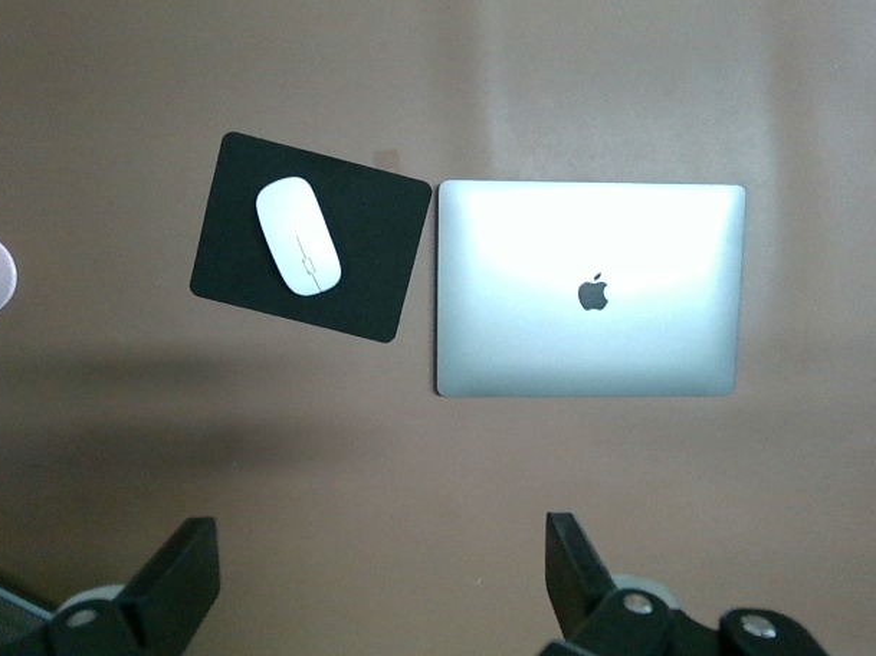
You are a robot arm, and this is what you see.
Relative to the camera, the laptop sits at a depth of 55 cm.
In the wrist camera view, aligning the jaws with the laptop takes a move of 17 cm right and 5 cm up.
